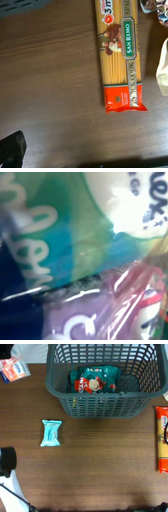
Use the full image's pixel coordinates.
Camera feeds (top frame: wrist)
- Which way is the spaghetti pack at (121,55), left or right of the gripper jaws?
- right
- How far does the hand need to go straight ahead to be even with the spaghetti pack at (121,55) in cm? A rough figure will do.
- ~23 cm
